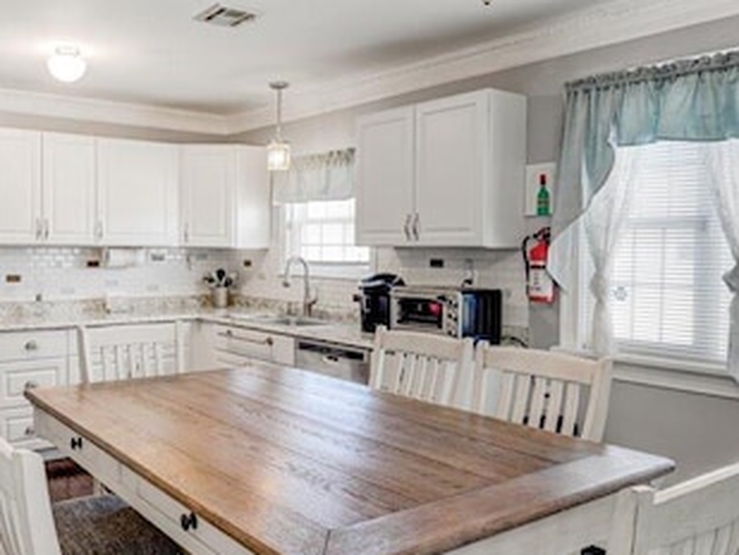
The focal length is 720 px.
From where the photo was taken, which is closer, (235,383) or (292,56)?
(235,383)

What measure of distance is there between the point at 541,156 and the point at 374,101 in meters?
1.23

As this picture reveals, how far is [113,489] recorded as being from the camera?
68.4 inches

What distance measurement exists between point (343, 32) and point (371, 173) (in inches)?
32.9

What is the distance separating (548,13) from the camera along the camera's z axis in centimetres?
345

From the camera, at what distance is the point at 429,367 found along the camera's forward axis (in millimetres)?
2679

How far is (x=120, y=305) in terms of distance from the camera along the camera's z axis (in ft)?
16.7

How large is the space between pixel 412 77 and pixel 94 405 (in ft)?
9.35

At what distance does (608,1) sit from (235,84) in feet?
7.27

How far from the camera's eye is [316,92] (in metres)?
4.75

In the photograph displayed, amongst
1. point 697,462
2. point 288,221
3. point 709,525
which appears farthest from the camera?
point 288,221

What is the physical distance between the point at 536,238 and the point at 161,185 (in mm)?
2664

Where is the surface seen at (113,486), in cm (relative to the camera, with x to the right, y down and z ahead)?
(-64, 53, 173)

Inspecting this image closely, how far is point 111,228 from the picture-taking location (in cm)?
477

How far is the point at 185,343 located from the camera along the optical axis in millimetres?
4923

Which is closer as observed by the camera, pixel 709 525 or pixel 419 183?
pixel 709 525

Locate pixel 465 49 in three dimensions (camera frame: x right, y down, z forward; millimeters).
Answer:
(470, -1198, 3911)

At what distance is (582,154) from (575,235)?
37 cm

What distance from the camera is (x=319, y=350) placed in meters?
4.03

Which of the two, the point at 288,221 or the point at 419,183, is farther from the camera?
the point at 288,221

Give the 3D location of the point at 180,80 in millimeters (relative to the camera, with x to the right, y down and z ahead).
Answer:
(-1178, -1230, 4314)

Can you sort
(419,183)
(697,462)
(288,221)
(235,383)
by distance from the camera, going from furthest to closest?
1. (288,221)
2. (419,183)
3. (697,462)
4. (235,383)

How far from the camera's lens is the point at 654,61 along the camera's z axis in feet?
10.9
